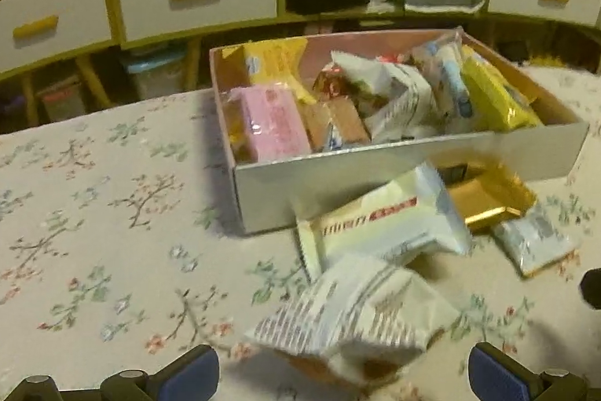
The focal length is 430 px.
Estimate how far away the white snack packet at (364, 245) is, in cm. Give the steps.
Physical span ≈ 8.6 cm
Opposite edges: (307, 272), (453, 205)
Span in pixels = √((453 − 307)² + (272 − 205)²) = 161 px
Depth = focal length × physical span ÷ span in pixels = 430 × 8.6 ÷ 161 = 23.0 cm
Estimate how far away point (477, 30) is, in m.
1.154
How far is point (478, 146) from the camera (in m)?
0.254
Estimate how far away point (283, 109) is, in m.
0.264
